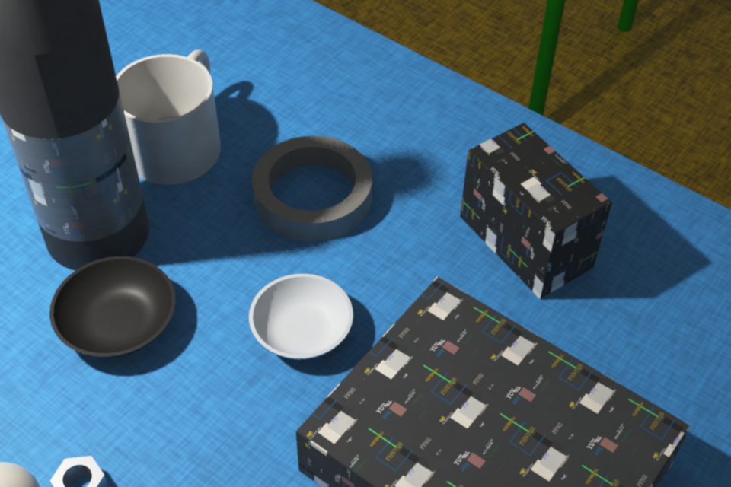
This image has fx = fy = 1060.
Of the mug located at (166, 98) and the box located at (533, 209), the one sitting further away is the mug.
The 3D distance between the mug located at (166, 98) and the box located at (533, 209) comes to 0.367 meters.
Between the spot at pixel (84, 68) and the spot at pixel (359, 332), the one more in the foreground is the spot at pixel (84, 68).
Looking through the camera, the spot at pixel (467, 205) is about 0.900 meters away.
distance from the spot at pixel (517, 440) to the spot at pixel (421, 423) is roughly 0.066 meters
